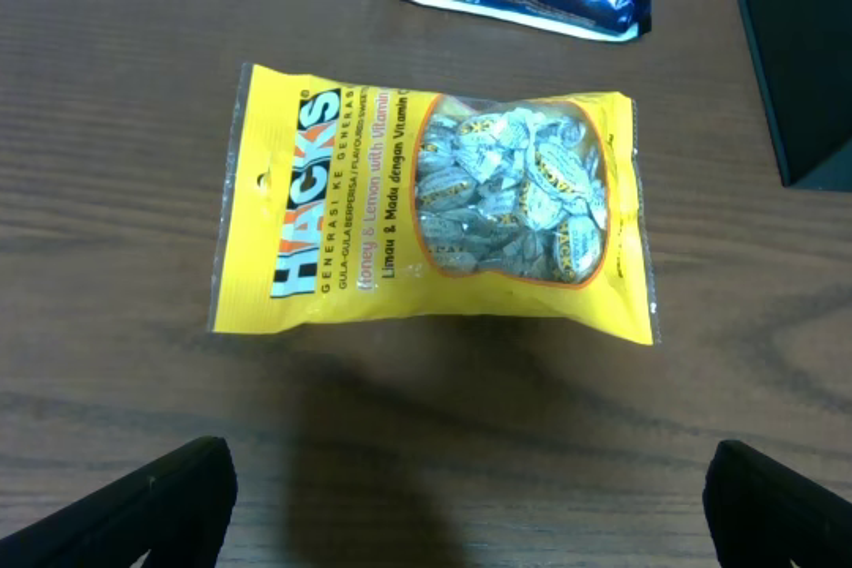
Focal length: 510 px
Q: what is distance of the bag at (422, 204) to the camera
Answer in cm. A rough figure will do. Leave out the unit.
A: 19
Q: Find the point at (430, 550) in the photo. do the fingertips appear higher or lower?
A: higher
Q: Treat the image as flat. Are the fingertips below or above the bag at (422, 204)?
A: below
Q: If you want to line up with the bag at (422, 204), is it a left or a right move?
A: left
